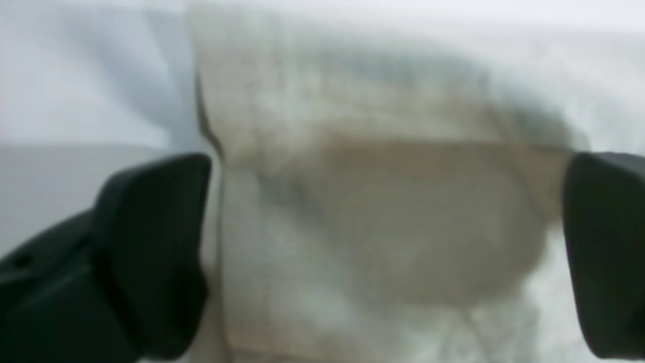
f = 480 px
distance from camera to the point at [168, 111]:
13.7 cm
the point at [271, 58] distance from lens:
13.5 cm
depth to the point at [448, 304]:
12.4 cm
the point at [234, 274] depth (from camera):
12.6 cm
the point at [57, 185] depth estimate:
13.7 cm
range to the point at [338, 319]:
12.4 cm
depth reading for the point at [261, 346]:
12.5 cm
